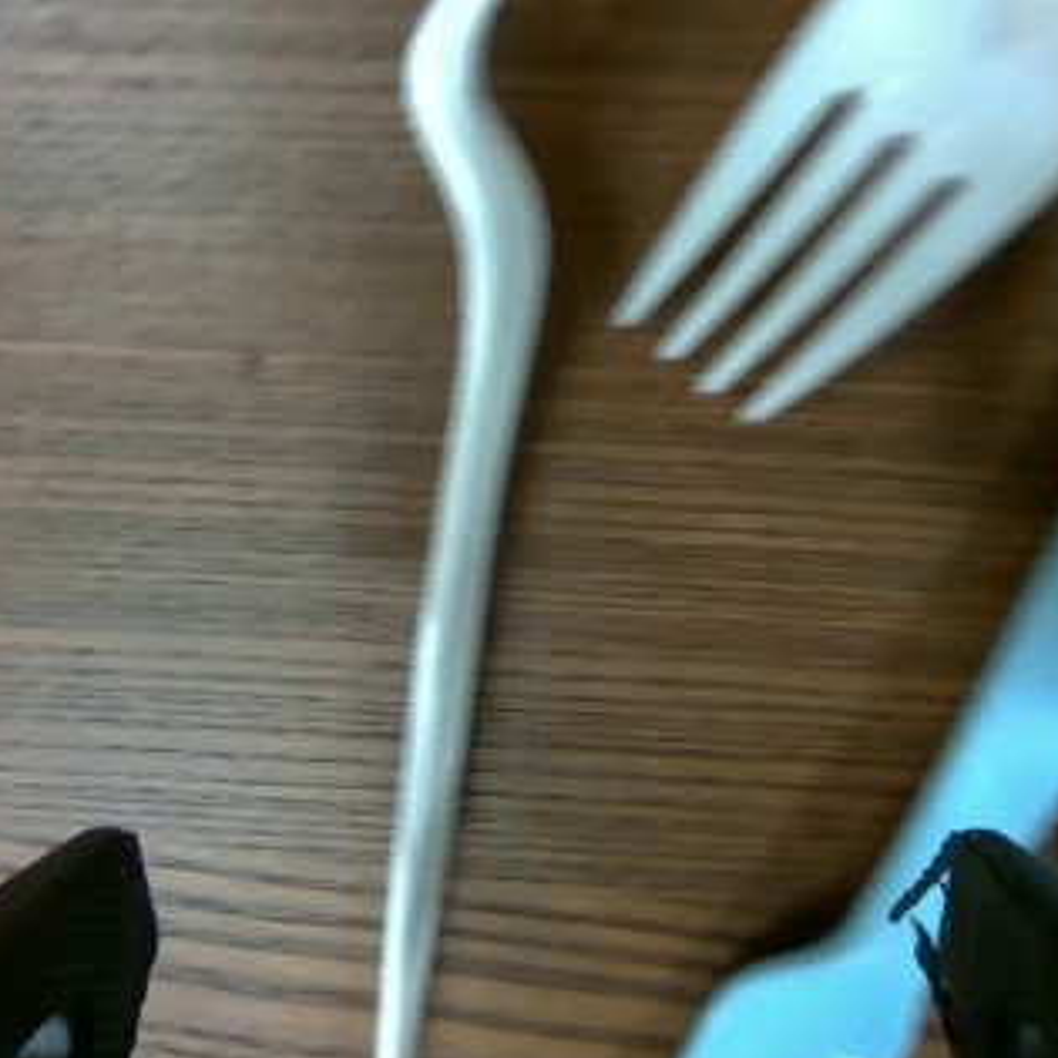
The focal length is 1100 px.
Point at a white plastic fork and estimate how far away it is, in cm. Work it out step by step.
Location: (965, 45)
Edge pixels: (794, 41), (1031, 211)
Size in the image = √((1031 - 794)² + (211 - 41)²) = 292 px
Actual size ≈ 2.7 cm
Distance = focal length × actual size / size in the image = 1100 × 2.7 / 292 = 10.2 cm
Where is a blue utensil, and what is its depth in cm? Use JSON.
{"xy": [807, 1032], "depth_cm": 13.5}
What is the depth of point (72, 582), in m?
0.13
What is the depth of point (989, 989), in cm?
8.6
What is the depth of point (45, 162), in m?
0.12
